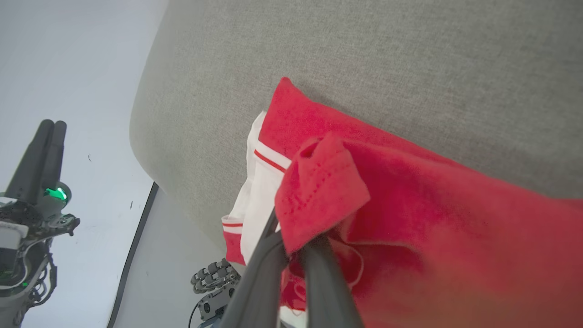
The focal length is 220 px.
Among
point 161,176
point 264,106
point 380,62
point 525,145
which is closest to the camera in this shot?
point 525,145

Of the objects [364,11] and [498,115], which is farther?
[364,11]

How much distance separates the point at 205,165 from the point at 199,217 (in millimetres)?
65

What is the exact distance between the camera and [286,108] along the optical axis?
17.9 cm

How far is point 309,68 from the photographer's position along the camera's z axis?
0.21m

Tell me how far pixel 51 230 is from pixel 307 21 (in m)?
0.36

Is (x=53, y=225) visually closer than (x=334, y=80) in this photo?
No

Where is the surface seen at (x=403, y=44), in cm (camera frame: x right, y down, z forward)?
(8.4, -8.7, 16.4)

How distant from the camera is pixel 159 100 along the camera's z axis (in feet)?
1.16

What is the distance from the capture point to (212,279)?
46.9 centimetres

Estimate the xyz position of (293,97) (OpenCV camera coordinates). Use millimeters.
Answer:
(2, -51, 177)

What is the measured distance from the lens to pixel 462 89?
14.0 centimetres

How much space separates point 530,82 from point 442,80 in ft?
0.15

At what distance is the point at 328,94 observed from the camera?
0.19 metres

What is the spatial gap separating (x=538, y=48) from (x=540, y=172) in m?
0.07

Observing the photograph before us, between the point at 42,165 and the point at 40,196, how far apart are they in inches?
1.27

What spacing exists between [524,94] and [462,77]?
3.4 cm

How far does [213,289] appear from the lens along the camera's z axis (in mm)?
477

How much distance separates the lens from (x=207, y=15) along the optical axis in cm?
31.4

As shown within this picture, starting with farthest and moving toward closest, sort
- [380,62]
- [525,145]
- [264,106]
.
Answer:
[264,106] → [380,62] → [525,145]

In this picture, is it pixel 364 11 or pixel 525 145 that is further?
pixel 364 11

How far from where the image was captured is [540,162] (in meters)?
0.12

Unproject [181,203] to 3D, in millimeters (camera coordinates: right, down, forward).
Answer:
(-149, 56, 304)
